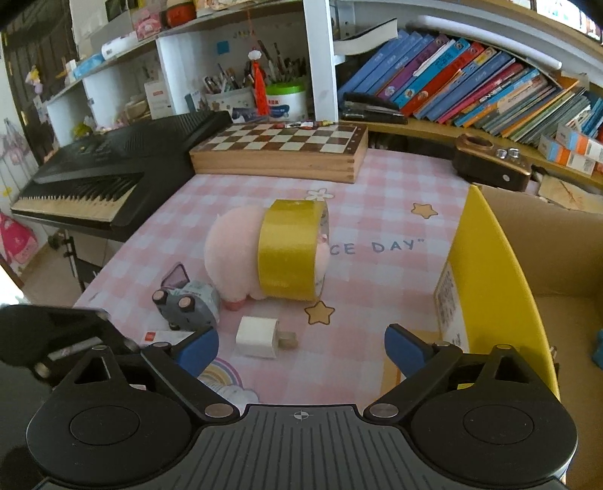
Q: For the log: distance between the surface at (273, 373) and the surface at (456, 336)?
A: 13.9 cm
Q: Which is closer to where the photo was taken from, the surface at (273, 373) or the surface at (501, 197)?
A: The surface at (501, 197)
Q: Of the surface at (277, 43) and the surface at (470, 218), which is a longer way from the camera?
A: The surface at (277, 43)
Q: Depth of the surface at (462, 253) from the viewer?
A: 17.4 cm
